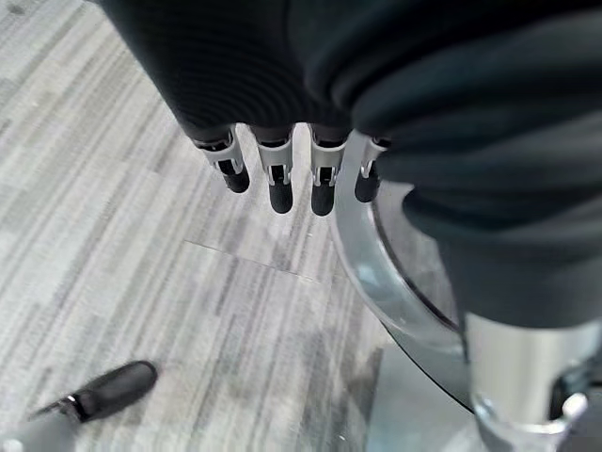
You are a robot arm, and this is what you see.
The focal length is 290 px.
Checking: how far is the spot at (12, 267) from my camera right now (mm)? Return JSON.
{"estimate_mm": 483}
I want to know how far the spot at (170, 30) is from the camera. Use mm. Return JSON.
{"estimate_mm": 54}
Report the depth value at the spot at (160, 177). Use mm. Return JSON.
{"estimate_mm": 595}
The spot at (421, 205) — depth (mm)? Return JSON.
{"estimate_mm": 75}
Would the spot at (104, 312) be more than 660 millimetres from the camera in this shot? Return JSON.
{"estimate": false}
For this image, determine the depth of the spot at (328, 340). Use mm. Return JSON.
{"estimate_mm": 572}
